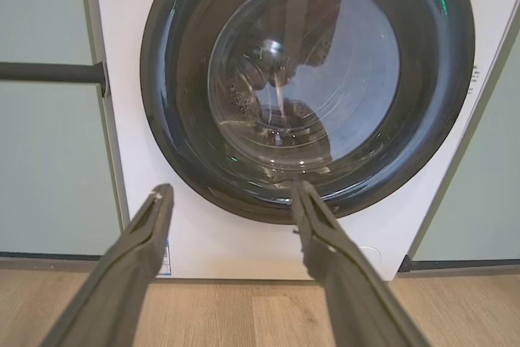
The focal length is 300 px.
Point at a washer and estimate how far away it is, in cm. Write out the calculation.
Location: (302, 51)
Endpoints: (113, 111), (471, 111)
Span in pixels = 471 - 113 = 358 px
True span ≈ 59.9 cm
Depth = focal length * true span / span in pixels = 300 * 59.9 / 358 = 50.2 cm
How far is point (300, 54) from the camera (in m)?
0.464
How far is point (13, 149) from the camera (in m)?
0.511
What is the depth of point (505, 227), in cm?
66.6
